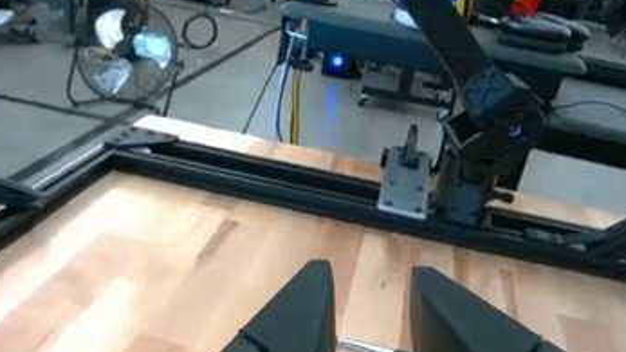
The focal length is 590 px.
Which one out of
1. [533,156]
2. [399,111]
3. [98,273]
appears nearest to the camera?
[98,273]

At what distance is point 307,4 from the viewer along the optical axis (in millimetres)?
904

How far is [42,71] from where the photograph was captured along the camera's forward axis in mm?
3421

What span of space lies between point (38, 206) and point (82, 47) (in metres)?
3.018

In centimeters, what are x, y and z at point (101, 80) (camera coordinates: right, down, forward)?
(-109.5, -49.6, 306.3)

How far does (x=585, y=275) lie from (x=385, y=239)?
195 mm

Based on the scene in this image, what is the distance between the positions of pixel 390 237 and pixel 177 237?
0.201 meters

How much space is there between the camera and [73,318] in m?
0.396

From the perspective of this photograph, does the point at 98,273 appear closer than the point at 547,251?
Yes

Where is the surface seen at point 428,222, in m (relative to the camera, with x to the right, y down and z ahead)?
(0.113, 0.046, 0.568)

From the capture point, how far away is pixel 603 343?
1.495 feet

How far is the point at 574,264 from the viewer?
551mm

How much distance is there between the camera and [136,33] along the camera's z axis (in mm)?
3046

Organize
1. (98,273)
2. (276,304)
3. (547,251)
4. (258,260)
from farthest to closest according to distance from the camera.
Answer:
(547,251)
(258,260)
(98,273)
(276,304)

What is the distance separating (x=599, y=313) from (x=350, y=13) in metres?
0.564

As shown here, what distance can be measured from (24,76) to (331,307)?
3659 mm

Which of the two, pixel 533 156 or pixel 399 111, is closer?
pixel 533 156

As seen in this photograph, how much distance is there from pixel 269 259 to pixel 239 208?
0.300ft

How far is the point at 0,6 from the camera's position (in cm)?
382.6

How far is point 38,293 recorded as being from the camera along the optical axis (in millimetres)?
415

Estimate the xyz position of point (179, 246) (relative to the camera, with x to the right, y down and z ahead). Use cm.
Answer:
(-11.3, 6.0, 49.6)

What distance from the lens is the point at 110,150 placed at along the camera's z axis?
612mm

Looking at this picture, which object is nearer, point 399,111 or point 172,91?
point 172,91
